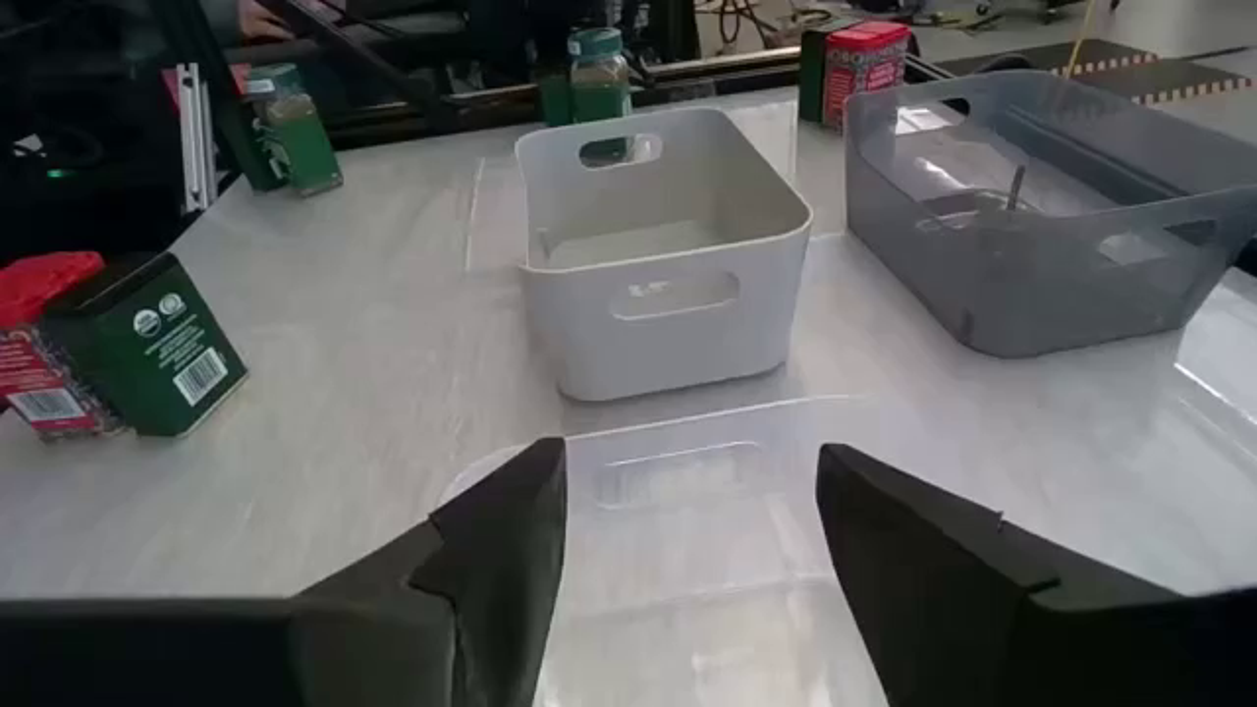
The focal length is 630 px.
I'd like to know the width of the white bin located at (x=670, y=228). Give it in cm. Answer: 13
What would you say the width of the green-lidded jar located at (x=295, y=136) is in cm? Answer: 6
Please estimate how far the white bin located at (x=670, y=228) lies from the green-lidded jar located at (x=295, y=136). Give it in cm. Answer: 37
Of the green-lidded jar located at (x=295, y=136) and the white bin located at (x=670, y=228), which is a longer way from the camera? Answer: green-lidded jar
